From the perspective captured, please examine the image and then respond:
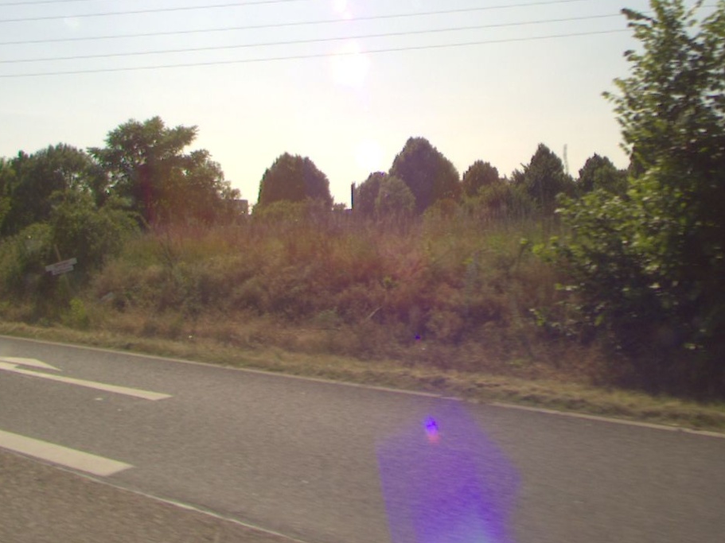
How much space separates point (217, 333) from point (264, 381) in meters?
4.82

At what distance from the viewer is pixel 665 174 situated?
28.1 feet

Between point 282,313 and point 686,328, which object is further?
point 282,313

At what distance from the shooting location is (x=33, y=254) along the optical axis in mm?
19446

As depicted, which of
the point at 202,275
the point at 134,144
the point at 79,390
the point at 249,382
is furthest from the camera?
the point at 134,144

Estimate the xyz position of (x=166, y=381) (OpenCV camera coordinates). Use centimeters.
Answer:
(-213, 114, 865)

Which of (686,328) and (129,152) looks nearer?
(686,328)

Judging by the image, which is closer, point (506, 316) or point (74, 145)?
point (506, 316)

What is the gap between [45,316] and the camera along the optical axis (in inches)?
658

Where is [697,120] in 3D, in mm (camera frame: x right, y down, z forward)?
(4379, -1899, 9982)

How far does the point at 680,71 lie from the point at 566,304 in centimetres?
322

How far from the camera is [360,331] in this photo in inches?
453

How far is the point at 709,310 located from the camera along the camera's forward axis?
876cm

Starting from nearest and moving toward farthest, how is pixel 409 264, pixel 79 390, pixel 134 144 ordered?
pixel 79 390, pixel 409 264, pixel 134 144

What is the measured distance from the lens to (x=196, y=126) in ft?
206

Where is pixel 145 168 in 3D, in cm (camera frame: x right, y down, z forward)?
(-1615, -743, 5849)

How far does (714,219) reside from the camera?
340 inches

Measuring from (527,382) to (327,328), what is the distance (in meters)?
3.42

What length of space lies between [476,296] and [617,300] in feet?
8.16

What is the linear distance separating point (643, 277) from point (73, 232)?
48.3 feet

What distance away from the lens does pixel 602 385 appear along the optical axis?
8.85m

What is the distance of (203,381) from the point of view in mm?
8537

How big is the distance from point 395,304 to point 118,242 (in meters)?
9.91
